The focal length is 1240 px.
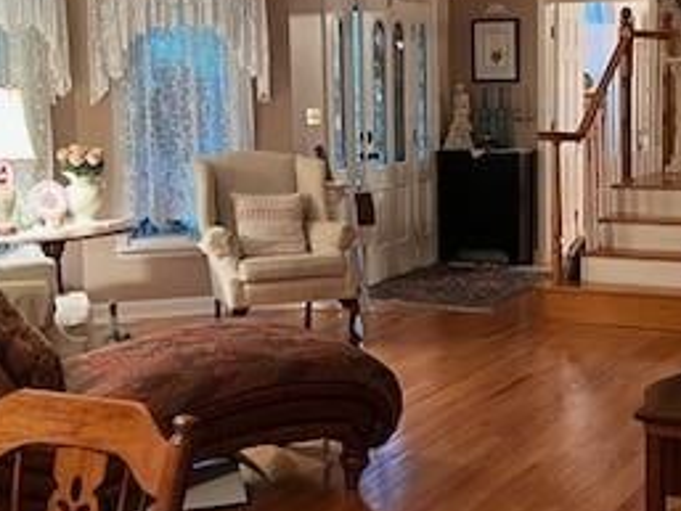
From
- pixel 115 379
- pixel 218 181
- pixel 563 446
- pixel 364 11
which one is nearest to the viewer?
pixel 115 379

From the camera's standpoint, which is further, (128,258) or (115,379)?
(128,258)

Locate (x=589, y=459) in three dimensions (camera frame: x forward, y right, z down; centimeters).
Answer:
(464, 94, 77)

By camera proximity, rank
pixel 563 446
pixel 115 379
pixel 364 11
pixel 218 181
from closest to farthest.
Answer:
pixel 115 379 < pixel 563 446 < pixel 218 181 < pixel 364 11

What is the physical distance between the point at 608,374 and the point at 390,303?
7.41 feet

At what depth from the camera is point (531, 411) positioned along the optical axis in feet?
17.5

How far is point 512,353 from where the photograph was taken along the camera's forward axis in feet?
21.2

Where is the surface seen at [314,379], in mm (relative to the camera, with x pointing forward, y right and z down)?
(4267, -86, 425)

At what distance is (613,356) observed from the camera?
631 centimetres

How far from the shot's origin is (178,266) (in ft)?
24.9

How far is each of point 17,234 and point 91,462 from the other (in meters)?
4.55

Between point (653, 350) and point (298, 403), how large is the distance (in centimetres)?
280

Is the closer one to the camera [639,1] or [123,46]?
[123,46]

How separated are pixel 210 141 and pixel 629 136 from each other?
269cm

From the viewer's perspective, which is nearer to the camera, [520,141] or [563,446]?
[563,446]

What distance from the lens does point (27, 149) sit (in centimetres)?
624

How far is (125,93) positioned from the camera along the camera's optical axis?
7.40m

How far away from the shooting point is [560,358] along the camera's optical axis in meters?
6.28

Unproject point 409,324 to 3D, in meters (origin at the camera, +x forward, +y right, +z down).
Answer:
(7.29, 0.41, 0.40)

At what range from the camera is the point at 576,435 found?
16.2 ft

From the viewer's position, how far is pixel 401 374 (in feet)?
20.0

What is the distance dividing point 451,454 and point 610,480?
67 cm

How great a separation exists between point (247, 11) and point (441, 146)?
7.93 feet
